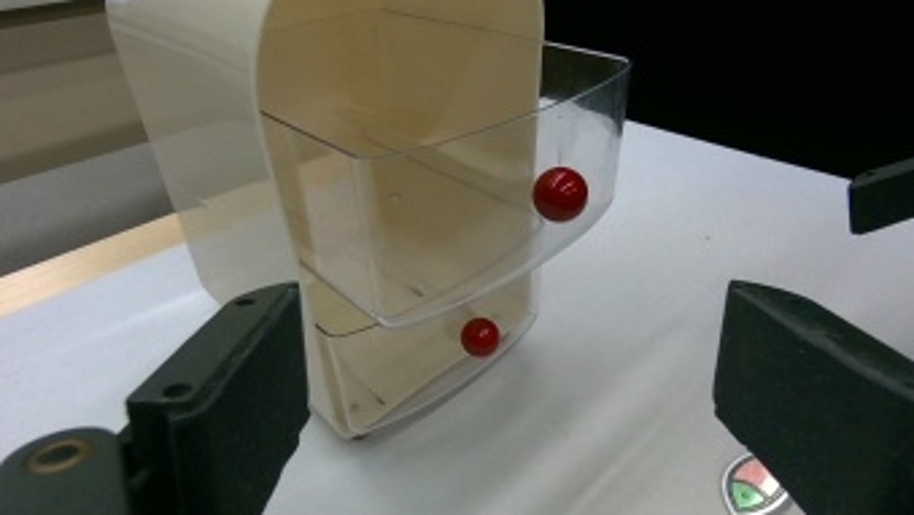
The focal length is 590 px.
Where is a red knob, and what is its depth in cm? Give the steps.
Position in the image: (562, 184)
Endpoints: (535, 194), (586, 194)
Span in the image = 586 - 535 = 51 px
Actual span ≈ 1.6 cm
Depth = focal length × actual span / span in the image = 590 × 1.6 / 51 = 18.5 cm
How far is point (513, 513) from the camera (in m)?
0.25
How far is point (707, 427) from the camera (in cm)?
28.0
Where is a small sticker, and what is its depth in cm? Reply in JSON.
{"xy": [756, 497], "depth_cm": 24.4}
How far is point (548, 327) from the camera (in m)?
0.34
